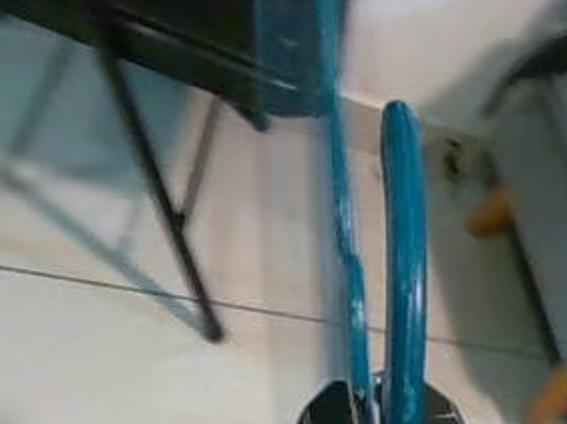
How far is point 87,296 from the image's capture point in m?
0.931

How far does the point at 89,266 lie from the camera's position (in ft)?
3.140

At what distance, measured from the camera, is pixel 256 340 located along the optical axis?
98.8 centimetres

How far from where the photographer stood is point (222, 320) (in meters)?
0.985

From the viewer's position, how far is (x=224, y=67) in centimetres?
69.2

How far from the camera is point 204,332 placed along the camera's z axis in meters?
0.961

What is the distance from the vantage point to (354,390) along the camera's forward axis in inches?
3.66

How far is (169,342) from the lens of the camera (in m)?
0.939
